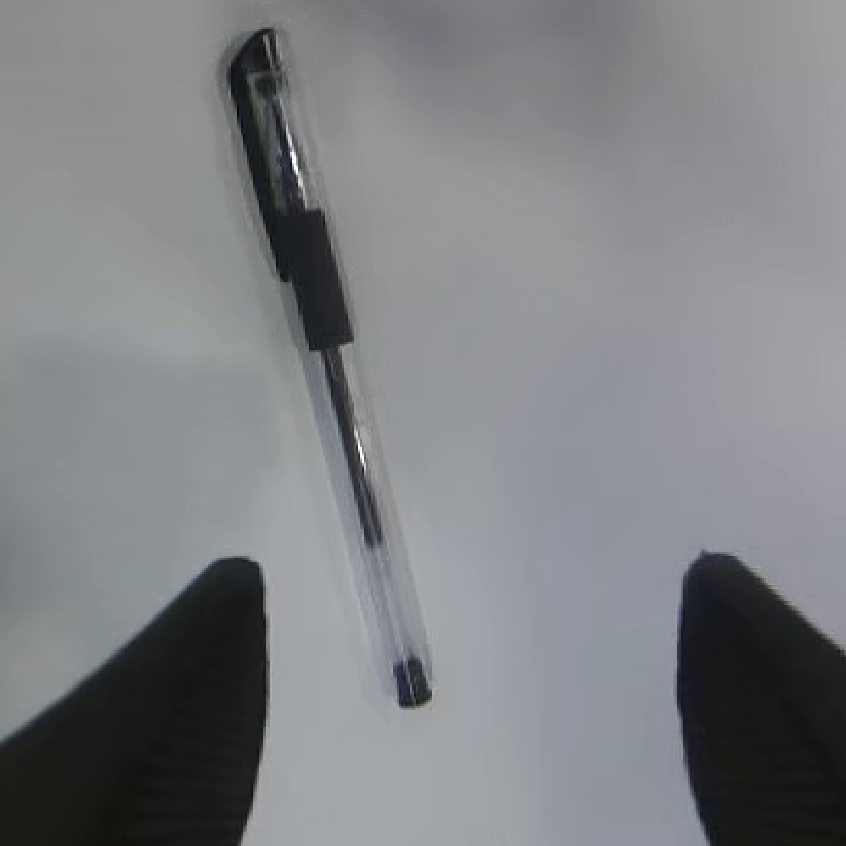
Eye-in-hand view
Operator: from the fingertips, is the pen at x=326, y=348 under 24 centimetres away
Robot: yes
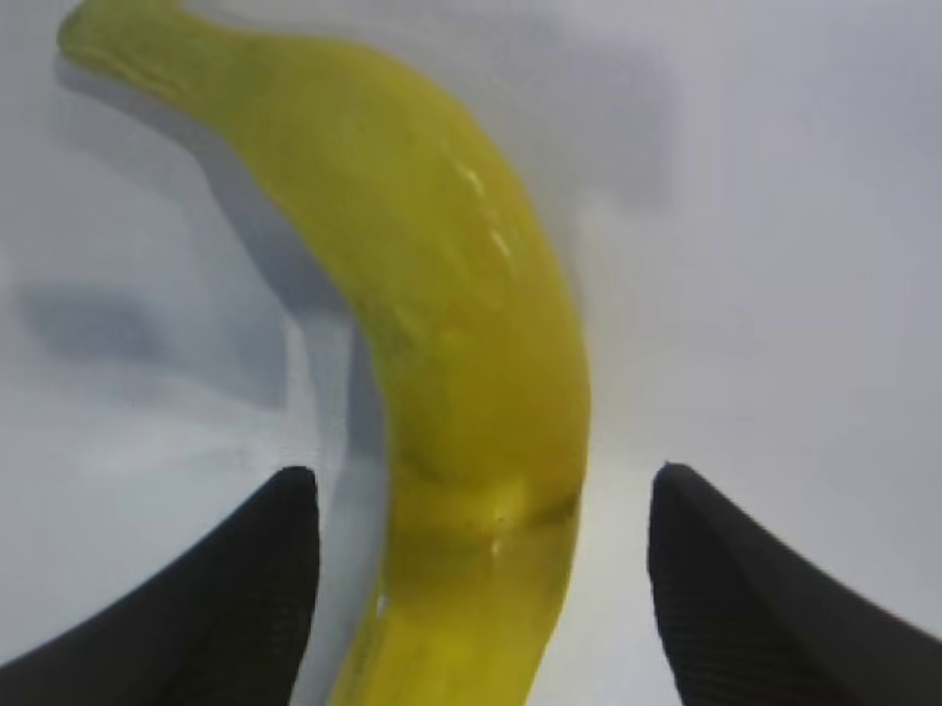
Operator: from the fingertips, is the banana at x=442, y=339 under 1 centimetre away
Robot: no
